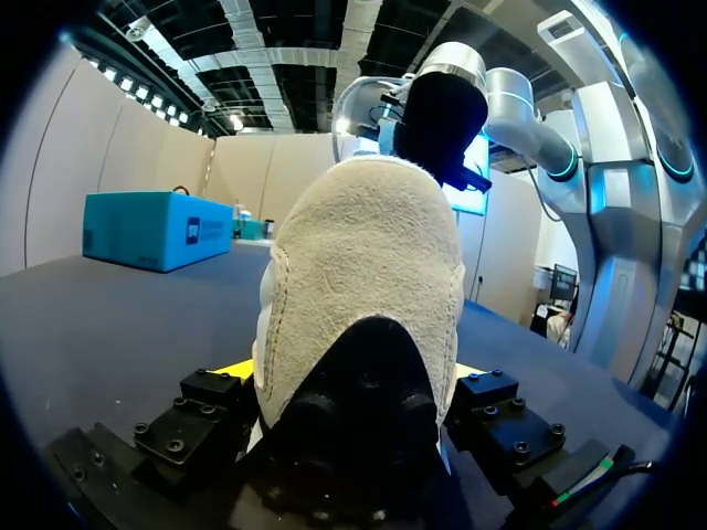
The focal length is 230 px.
Which is nearer to us in this shot, the surface at (286,105) or the surface at (495,403)? The surface at (495,403)
Which is nearer to us in this shot, the surface at (254,93) or the surface at (366,297)? The surface at (366,297)
Which is nearer to us in this shot, the surface at (421,235) or the surface at (264,155)? The surface at (421,235)
How far is the surface at (520,307) from where the picture was taken? Measure in cm. 225 cm
